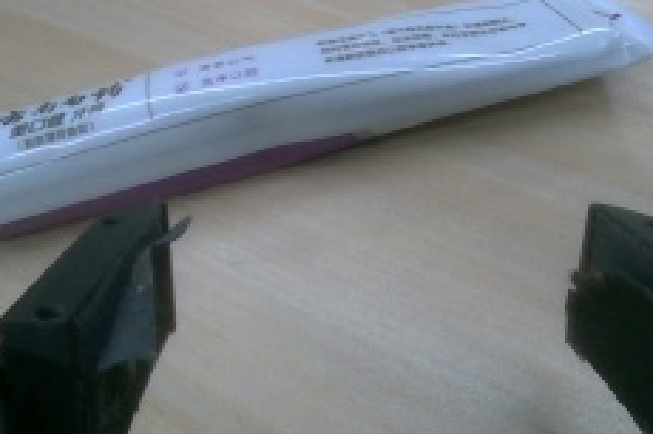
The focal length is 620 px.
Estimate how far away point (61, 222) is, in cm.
16.2
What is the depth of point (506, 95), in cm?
15.1
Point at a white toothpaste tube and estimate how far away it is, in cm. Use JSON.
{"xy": [231, 114], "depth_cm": 14.5}
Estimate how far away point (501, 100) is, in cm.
15.3
